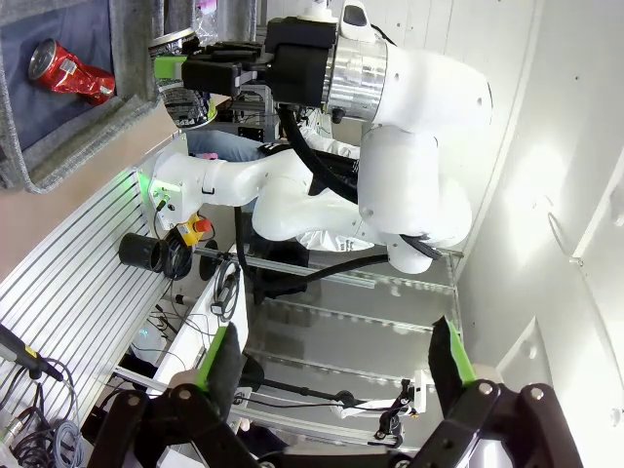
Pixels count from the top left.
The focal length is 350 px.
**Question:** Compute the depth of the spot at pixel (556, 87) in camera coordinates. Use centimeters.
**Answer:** Maybe 220.8 cm.

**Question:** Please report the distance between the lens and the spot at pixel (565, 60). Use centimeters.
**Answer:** It's 202.5 cm away.

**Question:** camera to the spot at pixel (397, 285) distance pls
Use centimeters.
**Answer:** Somewhere near 363.2 cm.

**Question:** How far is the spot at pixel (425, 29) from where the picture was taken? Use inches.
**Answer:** Roughly 109.0 in from the viewpoint.

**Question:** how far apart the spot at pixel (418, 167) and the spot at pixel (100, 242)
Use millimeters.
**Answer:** Roughly 666 mm in a straight line.

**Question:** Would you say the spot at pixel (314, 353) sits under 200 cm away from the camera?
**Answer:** No

